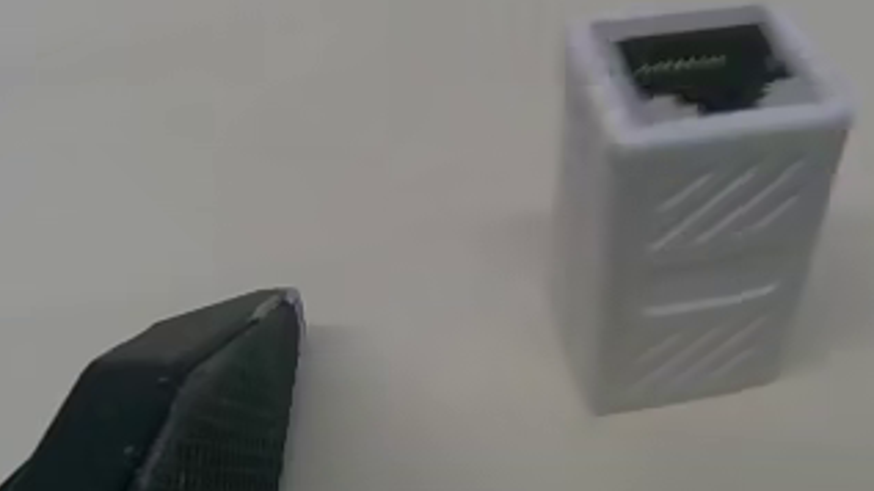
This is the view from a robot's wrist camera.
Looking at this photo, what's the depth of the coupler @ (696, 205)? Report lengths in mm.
83 mm
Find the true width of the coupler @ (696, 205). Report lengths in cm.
2.2 cm
